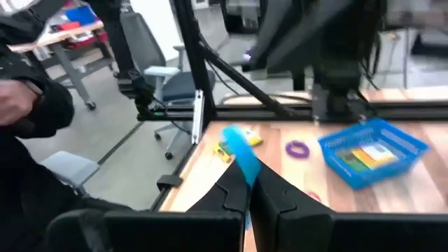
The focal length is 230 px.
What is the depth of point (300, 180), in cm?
45.8
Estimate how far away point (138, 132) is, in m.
2.466
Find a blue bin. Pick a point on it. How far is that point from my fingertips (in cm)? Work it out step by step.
Where the fingertips would meet: at (245, 166), depth ≈ 10.9 cm
Blue bin: at (375, 131), depth ≈ 48.1 cm
Forward = object depth - fingertip depth = 48.1 - 10.9 = 37.2 cm
Right of the fingertips ≈ 31.4 cm
Down from the fingertips ≈ -0.9 cm
Straight-line distance = √(forward² + right² + down²) = √(37.2² + 31.4² + (-0.9)²) = 48.7 cm
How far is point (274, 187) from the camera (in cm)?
7.1
